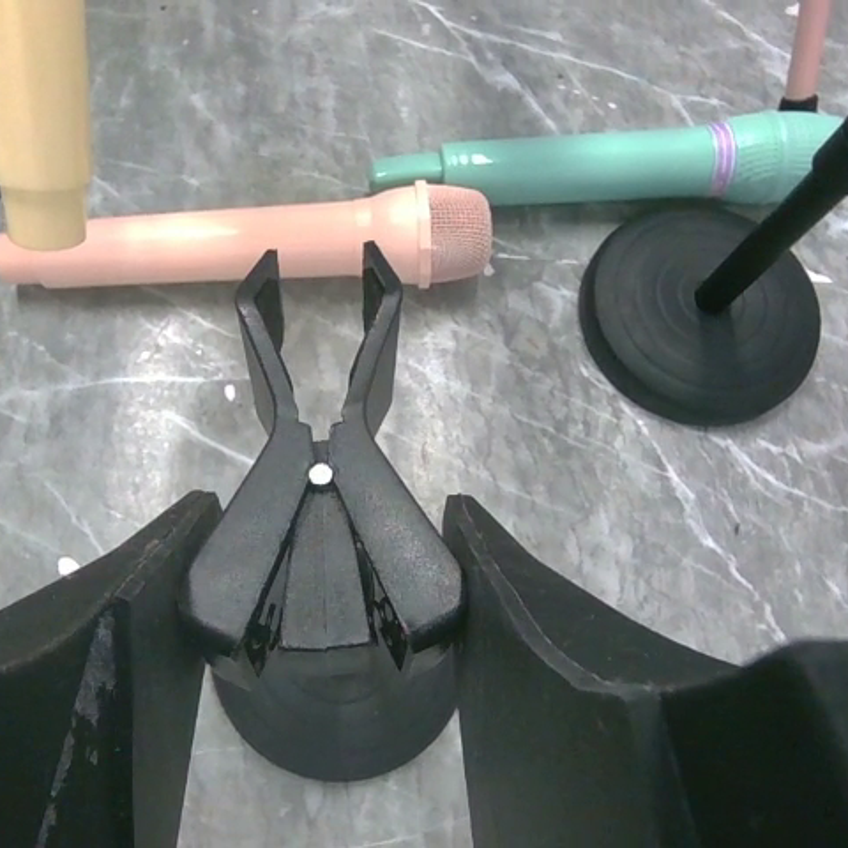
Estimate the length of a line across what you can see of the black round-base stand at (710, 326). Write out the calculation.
Real size ≈ 11.3 cm
Edges: (604, 241), (792, 393)
Size in pixels = sqrt((792 - 604)^2 + (393 - 241)^2) = 242 px
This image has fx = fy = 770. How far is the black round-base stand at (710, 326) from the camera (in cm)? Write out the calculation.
Distance = focal length * real size / size in pixels = 770 * 11.3 / 242 = 36.0 cm
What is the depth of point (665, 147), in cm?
37.1
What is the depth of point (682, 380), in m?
0.352
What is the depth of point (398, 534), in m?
0.120
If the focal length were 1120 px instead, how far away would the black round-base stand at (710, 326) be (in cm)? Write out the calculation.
Distance = focal length * real size / size in pixels = 1120 * 11.3 / 242 = 52.3 cm
